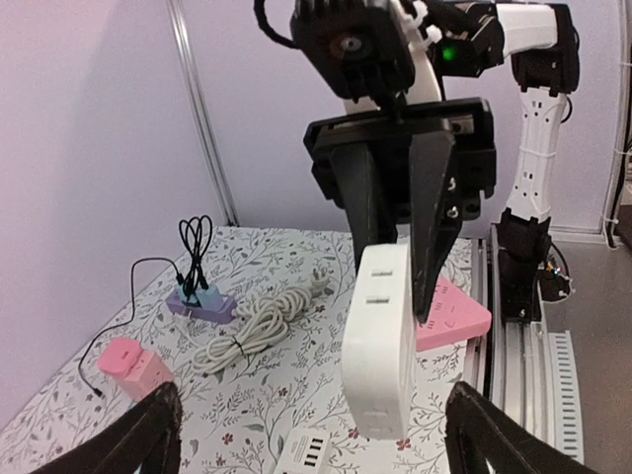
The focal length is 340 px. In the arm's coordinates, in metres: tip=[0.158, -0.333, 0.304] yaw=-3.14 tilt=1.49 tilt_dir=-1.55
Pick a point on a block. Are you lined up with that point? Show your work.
Block: pixel (380, 341)
Spot straight below the gripper: below the picture
Gap right in the picture ≈ 0.021 m
Gap up in the picture ≈ 0.006 m
Picture right, in the arm's axes = (cos(yaw), sin(yaw)) = (cos(-3.14), sin(-3.14)) = (-1.000, -0.002)
Picture up, in the arm's axes = (-sin(yaw), cos(yaw)) = (0.002, -1.000)
Move = gap right × picture right + gap up × picture up = 0.021 × (-1.000, -0.002) + 0.006 × (0.002, -1.000) = (-0.021, -0.006) m
New position = tip + move = (0.158, -0.333) + (-0.021, -0.006) = (0.137, -0.339) m
Length of the move = √((-0.021)² + (-0.006)²) = 0.022 m
Lined up (within 0.02 m)? 0.022 ≥ 0.02, so no
